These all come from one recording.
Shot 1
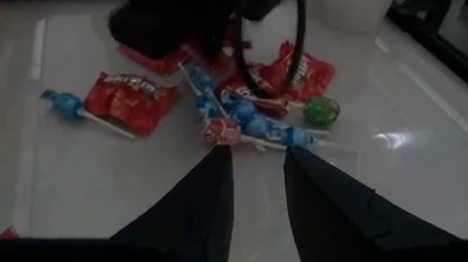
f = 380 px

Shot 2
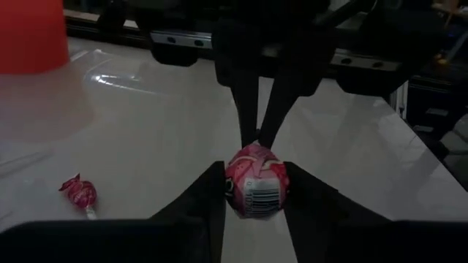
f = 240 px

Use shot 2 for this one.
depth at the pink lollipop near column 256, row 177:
8 cm
